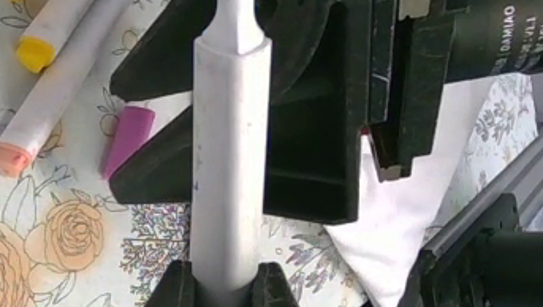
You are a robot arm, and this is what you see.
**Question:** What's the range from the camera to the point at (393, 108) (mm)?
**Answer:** Roughly 197 mm.

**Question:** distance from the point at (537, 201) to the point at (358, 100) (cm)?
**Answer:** About 59.7 cm.

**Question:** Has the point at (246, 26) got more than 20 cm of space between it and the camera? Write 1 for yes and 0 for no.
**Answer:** 0

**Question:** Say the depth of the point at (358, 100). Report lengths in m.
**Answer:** Its depth is about 0.169 m.

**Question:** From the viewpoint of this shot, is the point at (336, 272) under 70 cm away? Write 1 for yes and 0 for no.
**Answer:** 1

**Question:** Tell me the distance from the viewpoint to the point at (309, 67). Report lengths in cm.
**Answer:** The depth is 16.6 cm.

